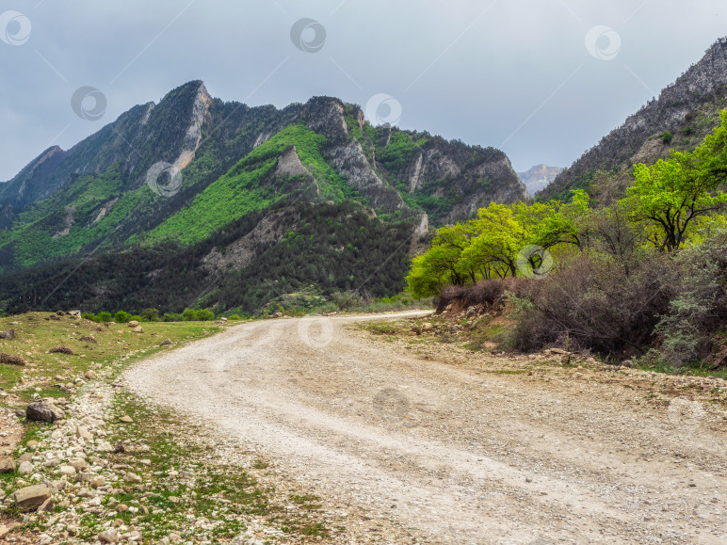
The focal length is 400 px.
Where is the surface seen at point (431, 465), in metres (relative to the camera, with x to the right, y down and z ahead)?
(1.00, 2.83, 5.87)

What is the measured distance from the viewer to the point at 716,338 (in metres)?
10.6

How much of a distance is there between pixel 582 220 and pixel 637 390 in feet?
55.4

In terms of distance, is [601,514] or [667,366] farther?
[667,366]

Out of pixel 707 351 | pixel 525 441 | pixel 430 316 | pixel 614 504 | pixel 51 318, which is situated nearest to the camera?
pixel 614 504

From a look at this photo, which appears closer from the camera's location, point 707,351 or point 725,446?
point 725,446

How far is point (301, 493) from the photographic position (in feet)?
16.4

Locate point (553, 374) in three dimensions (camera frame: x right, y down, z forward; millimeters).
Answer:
(5487, 2941, 11537)

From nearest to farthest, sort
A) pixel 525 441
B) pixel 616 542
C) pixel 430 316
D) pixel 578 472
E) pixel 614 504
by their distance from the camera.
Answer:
1. pixel 616 542
2. pixel 614 504
3. pixel 578 472
4. pixel 525 441
5. pixel 430 316

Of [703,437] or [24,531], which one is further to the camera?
[703,437]

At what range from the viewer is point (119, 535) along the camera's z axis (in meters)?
3.88

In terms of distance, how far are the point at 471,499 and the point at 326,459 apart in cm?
234

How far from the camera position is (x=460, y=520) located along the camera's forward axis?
423 cm

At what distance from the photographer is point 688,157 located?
2065cm

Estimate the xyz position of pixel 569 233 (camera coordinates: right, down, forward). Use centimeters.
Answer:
(1531, -286, 2967)

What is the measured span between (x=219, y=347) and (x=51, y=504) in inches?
607

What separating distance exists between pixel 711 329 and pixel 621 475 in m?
8.50

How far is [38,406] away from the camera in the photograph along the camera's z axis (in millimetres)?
7359

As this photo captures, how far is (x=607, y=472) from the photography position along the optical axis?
533 centimetres

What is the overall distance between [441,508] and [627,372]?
28.3 ft

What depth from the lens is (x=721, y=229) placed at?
11.3 metres

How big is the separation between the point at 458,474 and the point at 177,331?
22758mm

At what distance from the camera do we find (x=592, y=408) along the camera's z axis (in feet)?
26.7
